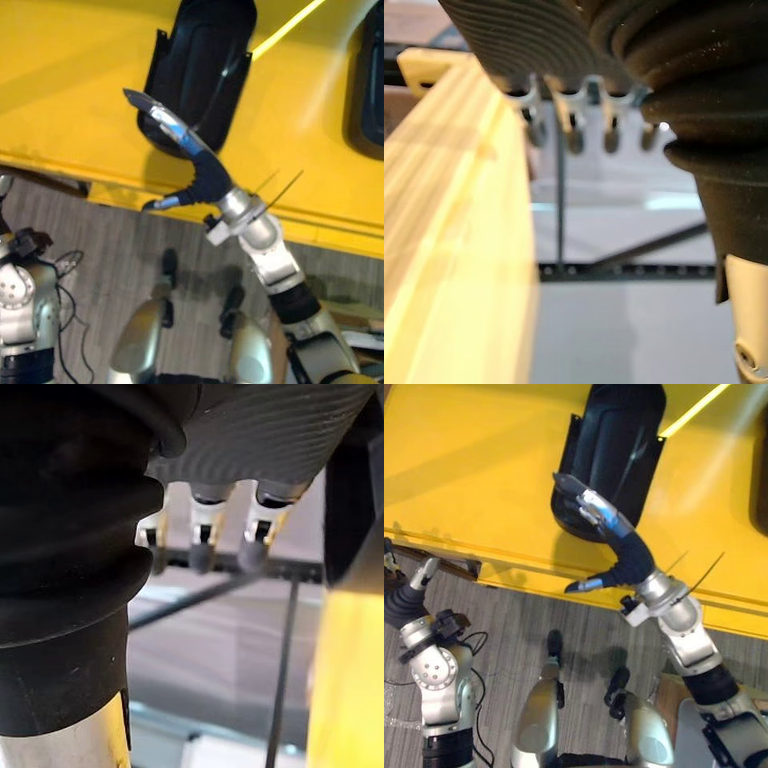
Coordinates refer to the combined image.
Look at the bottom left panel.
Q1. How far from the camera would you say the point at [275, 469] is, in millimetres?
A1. 101

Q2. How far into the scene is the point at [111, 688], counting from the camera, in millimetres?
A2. 80

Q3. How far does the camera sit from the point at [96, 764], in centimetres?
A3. 7.9

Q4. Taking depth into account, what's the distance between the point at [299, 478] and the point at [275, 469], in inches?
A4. 0.4

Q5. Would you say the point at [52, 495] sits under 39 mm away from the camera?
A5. No.

